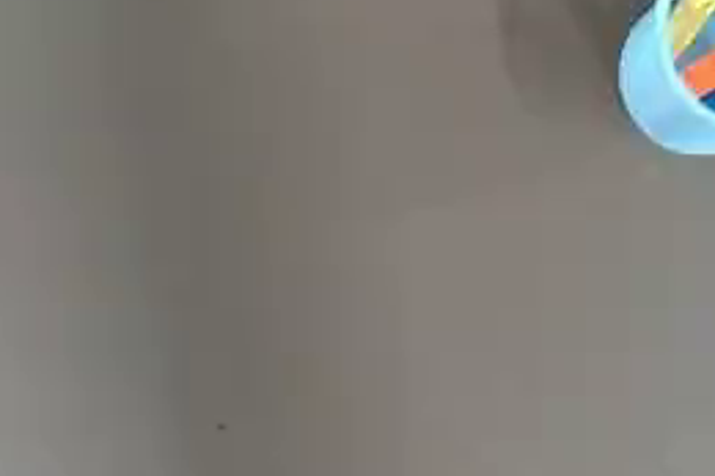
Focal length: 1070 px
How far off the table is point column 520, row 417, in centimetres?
0.0 cm.
